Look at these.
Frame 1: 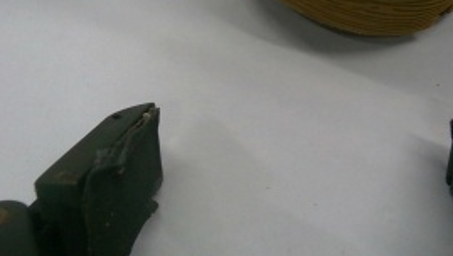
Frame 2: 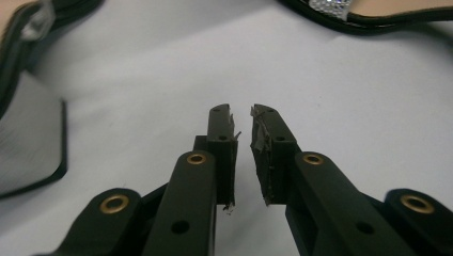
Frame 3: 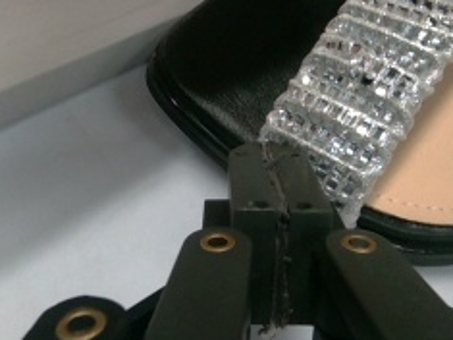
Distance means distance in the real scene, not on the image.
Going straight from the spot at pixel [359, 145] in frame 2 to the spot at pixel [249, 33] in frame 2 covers 114 millimeters.
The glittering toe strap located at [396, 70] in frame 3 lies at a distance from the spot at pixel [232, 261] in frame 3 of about 56 millimeters.
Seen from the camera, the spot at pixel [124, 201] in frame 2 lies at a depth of 59 millimeters.
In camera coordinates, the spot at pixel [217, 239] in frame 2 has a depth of 109 millimeters.
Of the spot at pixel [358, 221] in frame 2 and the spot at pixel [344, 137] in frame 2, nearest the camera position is the spot at pixel [358, 221] in frame 2.
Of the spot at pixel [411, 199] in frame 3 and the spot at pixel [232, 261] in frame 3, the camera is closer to the spot at pixel [232, 261] in frame 3.
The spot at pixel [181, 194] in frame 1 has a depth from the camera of 104 millimeters.
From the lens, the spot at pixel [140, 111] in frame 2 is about 140 millimeters away.
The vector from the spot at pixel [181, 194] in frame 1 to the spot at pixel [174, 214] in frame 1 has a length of 6 millimeters.
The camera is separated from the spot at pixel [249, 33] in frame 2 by 182 millimeters.
